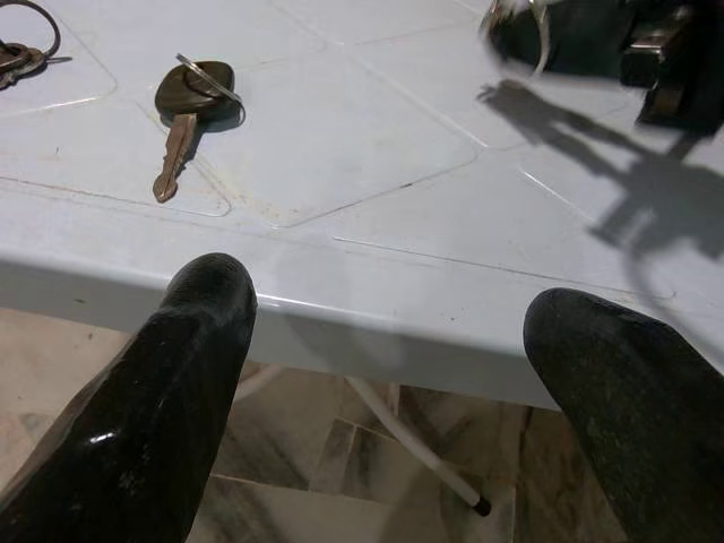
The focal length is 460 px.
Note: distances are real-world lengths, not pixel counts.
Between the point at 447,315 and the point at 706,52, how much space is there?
111 mm

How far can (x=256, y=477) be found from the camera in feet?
2.658

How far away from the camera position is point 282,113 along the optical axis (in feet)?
0.699

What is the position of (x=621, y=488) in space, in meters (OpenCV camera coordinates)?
(0.038, 0.033, 0.068)

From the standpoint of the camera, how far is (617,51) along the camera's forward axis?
15.2 cm

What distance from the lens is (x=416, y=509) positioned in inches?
31.78

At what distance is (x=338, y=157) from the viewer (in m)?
0.198

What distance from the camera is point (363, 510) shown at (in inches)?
31.54

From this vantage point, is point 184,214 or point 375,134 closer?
point 184,214

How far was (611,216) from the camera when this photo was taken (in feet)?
0.628

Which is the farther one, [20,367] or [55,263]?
[20,367]

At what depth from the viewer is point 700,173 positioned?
21.5 cm

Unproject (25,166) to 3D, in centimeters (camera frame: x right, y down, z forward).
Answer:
(-13.2, -3.9, 17.7)

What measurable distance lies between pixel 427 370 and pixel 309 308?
1.86 inches

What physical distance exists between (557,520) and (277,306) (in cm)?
86.6

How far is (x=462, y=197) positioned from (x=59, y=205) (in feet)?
0.502

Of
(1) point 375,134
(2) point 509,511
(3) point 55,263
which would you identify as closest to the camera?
(3) point 55,263

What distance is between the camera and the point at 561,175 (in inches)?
8.07

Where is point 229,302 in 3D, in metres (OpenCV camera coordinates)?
(-0.026, 0.006, 0.086)

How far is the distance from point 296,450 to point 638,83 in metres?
0.823

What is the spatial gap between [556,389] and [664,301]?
10.5cm

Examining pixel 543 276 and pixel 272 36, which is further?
pixel 272 36

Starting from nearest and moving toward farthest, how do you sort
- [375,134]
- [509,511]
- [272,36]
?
[375,134] → [272,36] → [509,511]
